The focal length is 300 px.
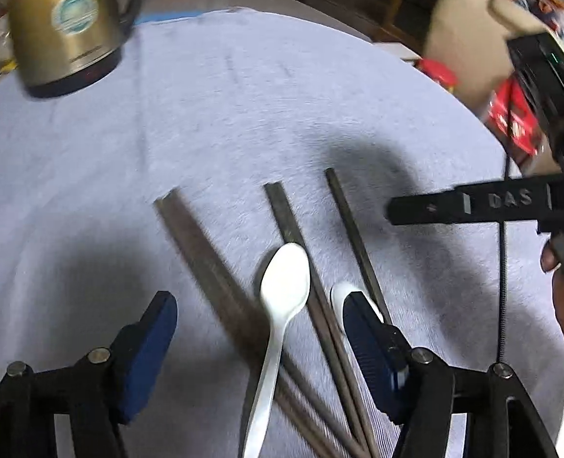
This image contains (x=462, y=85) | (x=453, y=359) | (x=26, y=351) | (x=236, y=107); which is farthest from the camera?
(x=462, y=85)

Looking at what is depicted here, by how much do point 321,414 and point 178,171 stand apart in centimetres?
20.8

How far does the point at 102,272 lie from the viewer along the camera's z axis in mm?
177

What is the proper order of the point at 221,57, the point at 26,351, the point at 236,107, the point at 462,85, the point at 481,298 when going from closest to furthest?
1. the point at 26,351
2. the point at 481,298
3. the point at 236,107
4. the point at 221,57
5. the point at 462,85

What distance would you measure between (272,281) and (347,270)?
5.8cm

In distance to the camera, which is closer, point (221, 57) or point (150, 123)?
point (150, 123)

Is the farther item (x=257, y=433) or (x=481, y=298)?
(x=481, y=298)

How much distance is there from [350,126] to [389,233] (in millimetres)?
130

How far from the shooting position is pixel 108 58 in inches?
11.42

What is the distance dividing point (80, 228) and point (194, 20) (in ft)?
1.367

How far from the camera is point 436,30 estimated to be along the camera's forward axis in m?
1.298

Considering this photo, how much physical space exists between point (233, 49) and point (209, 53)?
0.036 m

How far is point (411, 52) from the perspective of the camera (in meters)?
1.440

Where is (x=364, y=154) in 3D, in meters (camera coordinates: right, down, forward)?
(0.082, -0.072, 0.280)

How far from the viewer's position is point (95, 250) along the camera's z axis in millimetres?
183

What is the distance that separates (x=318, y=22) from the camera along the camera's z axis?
2010mm

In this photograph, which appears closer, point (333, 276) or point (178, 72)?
point (333, 276)

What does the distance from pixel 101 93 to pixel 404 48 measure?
1779 millimetres

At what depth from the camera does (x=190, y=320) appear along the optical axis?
175 millimetres

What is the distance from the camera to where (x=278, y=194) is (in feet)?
0.772

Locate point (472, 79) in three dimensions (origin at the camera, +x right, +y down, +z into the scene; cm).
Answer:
(109.7, -82.0, 128.3)

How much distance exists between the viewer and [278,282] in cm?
18.8

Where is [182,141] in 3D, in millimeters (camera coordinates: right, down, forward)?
(-88, -79, 250)
